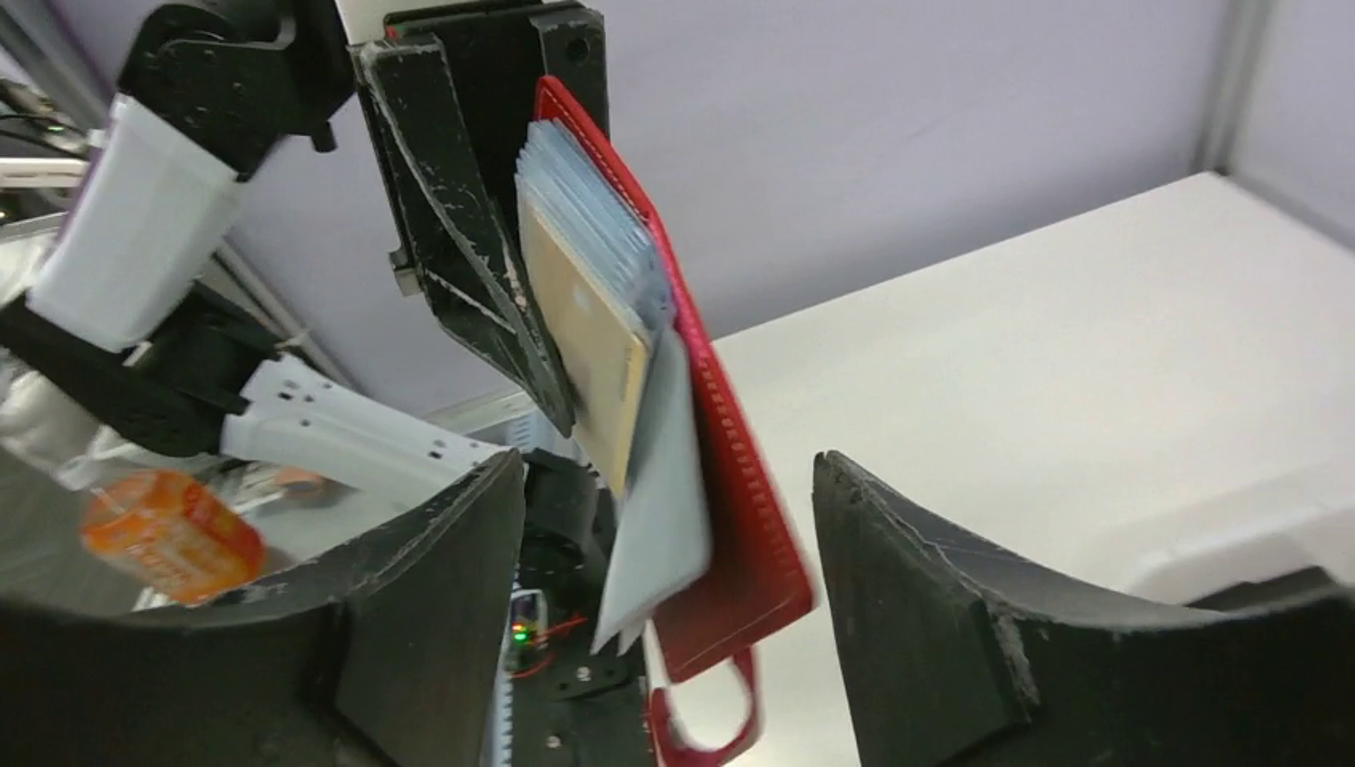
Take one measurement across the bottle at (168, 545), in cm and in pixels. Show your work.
Actual span ≈ 10.7 cm
Edge pixels: (147, 583), (202, 486)
Apparent span = √((202 - 147)² + (583 - 486)²) = 112 px
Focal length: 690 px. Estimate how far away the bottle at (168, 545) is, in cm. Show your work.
Depth = focal length × actual span / apparent span = 690 × 10.7 / 112 = 65.9 cm
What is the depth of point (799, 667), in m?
0.511
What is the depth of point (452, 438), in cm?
51.1
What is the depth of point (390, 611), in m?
0.078
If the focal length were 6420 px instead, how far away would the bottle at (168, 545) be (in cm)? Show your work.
Depth = focal length × actual span / apparent span = 6420 × 10.7 / 112 = 613.3 cm
